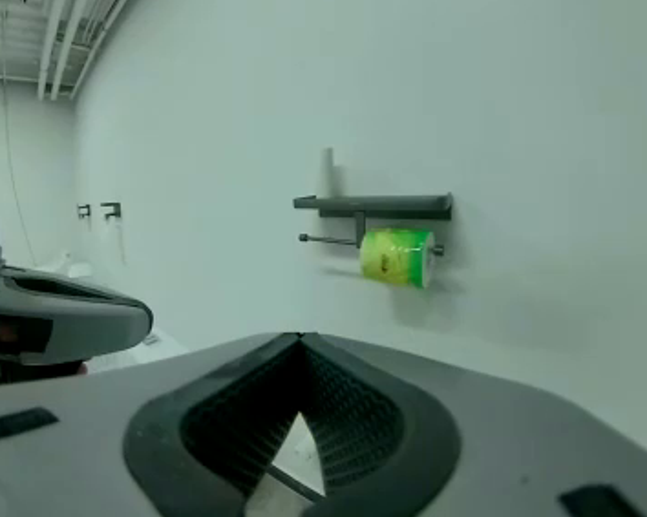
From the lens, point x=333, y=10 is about 462 mm away.
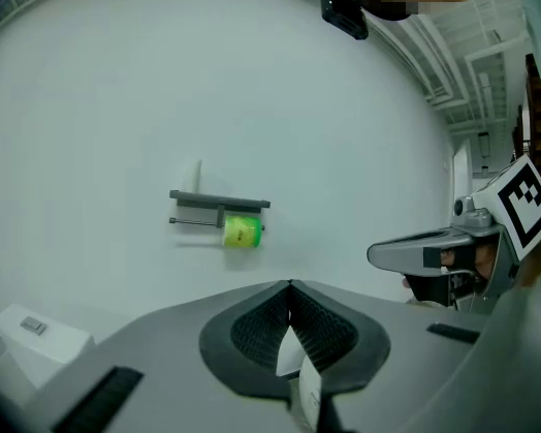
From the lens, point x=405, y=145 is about 828 mm away.
